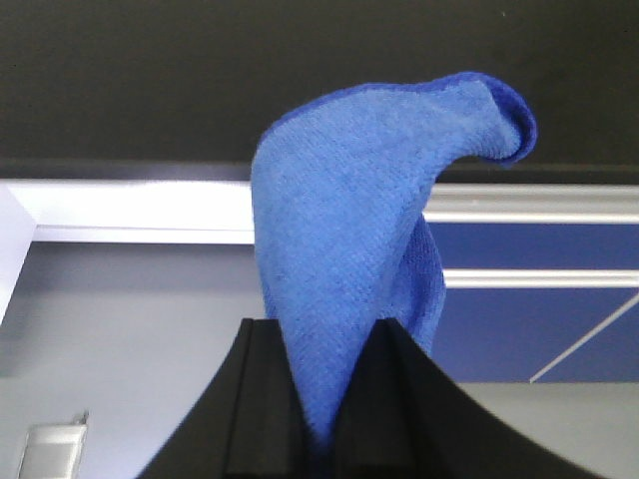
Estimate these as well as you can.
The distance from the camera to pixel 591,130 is 452 millimeters.
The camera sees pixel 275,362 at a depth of 96 millimeters.
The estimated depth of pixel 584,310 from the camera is 734 millimeters.
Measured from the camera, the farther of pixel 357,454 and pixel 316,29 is pixel 316,29.
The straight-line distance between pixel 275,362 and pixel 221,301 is 1155 millimeters.
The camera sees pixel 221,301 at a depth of 1214 millimeters.
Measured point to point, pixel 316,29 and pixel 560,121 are 258 millimeters apart.
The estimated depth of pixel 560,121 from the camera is 457 millimeters.
